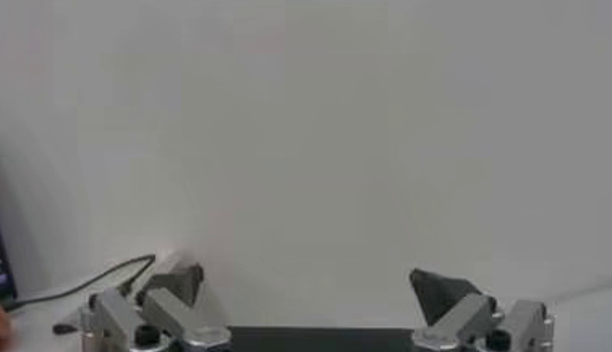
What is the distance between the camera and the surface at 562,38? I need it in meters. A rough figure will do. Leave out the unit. 0.60
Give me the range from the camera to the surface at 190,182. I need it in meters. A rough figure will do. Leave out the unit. 0.69
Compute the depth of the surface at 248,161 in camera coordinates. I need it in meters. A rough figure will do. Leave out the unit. 0.67
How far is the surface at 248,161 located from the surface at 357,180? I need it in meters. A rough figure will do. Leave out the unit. 0.14
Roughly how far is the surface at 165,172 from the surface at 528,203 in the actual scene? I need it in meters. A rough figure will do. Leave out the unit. 0.45
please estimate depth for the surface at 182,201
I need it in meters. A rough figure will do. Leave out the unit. 0.69
